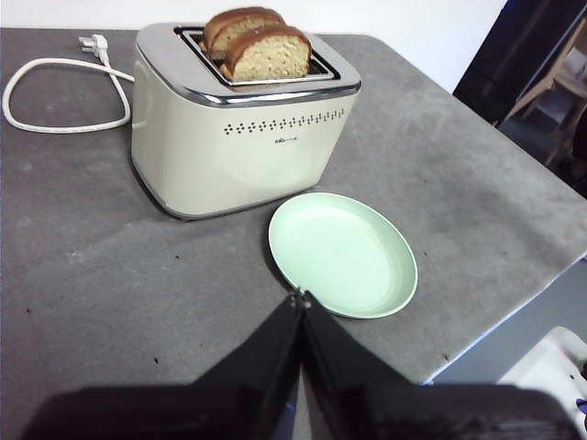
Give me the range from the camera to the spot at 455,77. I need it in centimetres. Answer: 177.6 cm
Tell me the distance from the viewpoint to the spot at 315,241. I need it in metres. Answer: 0.543 m
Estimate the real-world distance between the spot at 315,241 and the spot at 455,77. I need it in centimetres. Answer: 152.6 cm
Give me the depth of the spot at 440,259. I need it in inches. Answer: 23.8 in
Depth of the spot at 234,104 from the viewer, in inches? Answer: 15.6 in
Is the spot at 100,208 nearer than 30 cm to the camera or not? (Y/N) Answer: N
